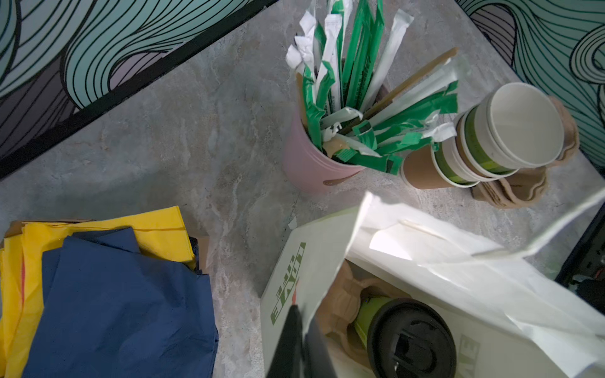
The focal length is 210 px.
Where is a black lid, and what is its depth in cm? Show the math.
Pixel: (410, 341)
Edge pixels: (367, 338), (452, 338)
Apparent size = 452 − 367 = 85 px
Physical size ≈ 8.0 cm
Distance = focal length × physical size ÷ apparent size = 210 × 8.0 ÷ 85 = 19.8 cm
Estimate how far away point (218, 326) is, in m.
0.306
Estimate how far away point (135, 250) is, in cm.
25.0
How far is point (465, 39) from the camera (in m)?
0.445
